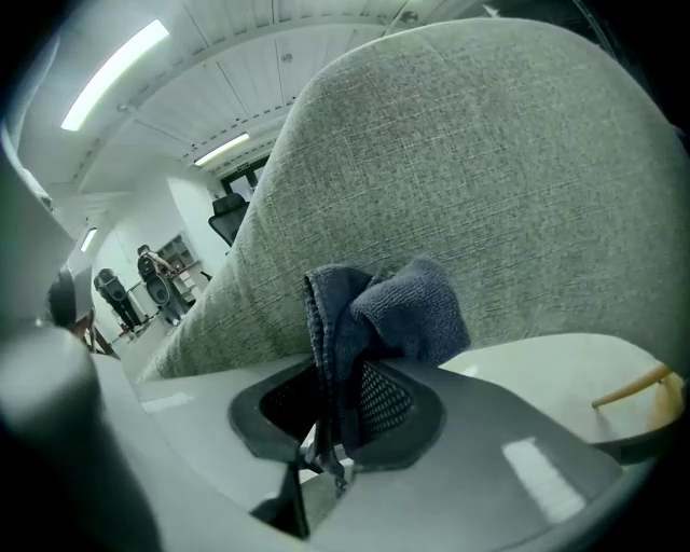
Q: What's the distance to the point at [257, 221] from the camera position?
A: 90 mm from the camera.
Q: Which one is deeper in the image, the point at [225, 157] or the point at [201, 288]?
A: the point at [225, 157]
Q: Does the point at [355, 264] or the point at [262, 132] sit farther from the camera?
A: It's the point at [262, 132].
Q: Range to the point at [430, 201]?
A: I'd say 83 mm.
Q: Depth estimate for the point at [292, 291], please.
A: Looks like 96 mm.
